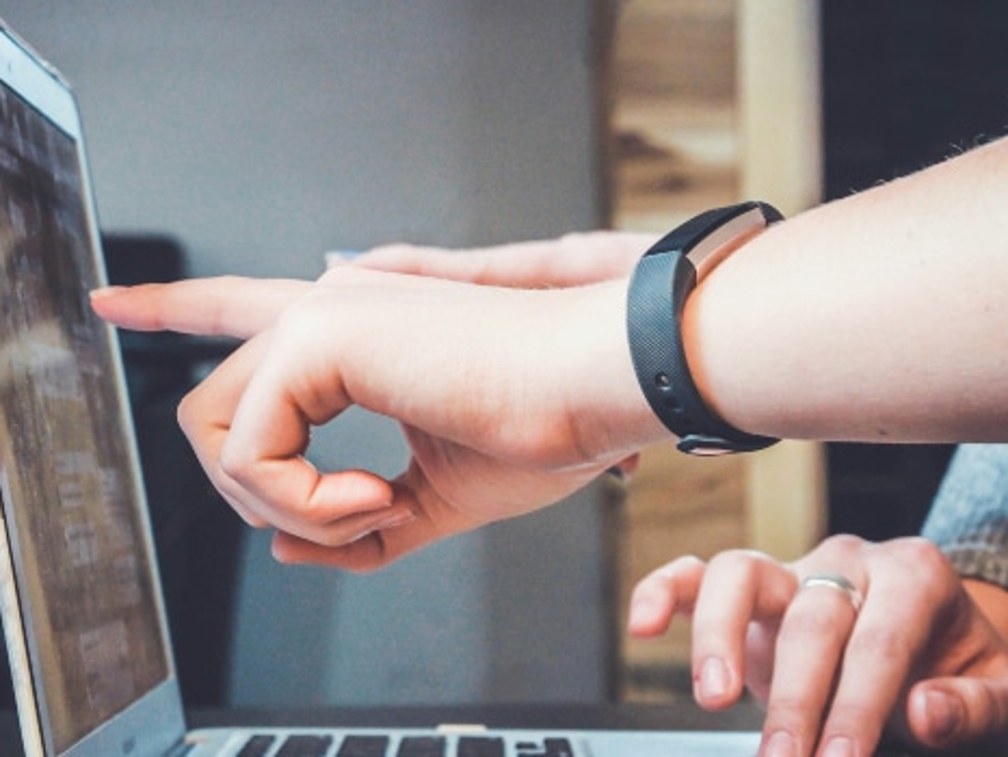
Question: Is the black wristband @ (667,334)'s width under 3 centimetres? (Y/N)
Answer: Y

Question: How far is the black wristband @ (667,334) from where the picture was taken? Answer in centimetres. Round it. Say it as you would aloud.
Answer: forty centimetres

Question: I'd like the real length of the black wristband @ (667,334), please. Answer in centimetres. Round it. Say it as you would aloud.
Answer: six centimetres

